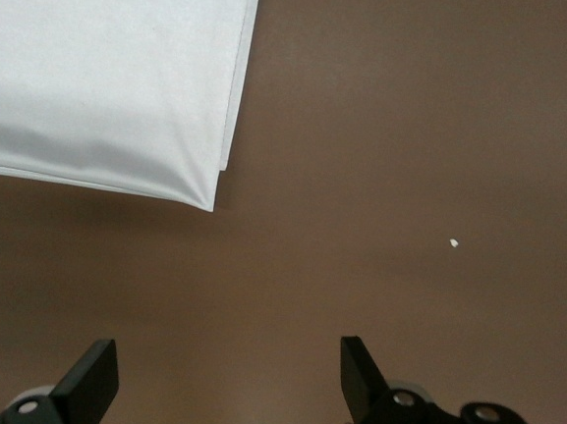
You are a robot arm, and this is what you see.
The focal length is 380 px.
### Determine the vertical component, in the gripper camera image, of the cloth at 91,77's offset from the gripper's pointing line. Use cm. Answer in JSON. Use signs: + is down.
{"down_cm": -15.3}

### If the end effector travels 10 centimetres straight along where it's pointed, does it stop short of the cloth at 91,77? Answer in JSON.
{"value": true}

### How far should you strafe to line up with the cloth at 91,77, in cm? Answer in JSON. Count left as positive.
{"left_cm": 13.4}

